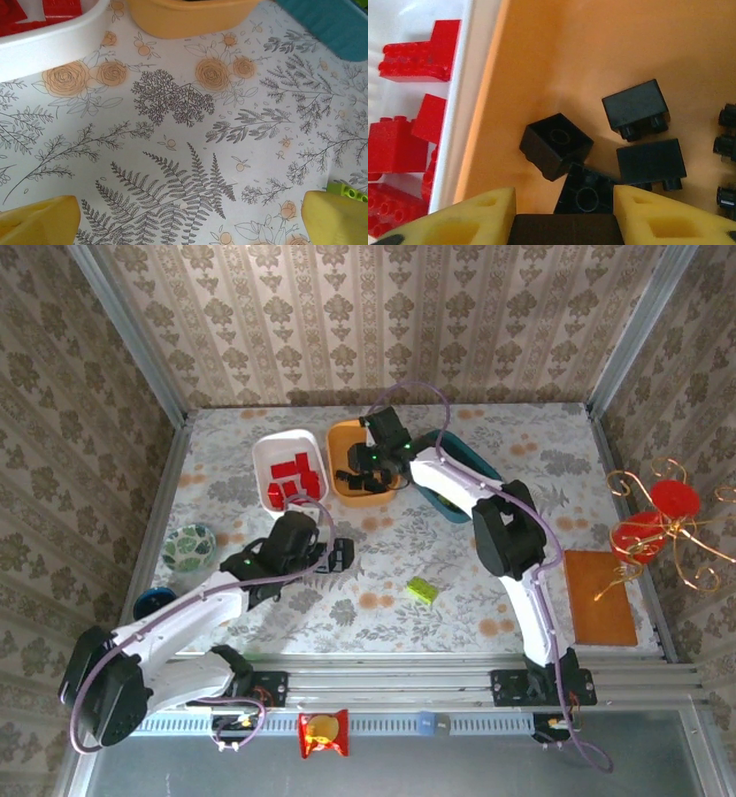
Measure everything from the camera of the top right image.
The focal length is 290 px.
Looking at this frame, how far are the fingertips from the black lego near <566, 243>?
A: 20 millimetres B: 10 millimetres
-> A
